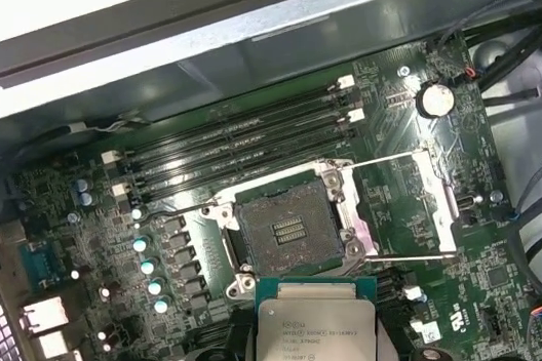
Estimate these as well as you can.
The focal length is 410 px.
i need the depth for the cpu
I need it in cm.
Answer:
14.2
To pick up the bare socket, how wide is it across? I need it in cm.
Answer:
6.2
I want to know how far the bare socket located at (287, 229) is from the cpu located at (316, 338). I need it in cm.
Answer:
12.1
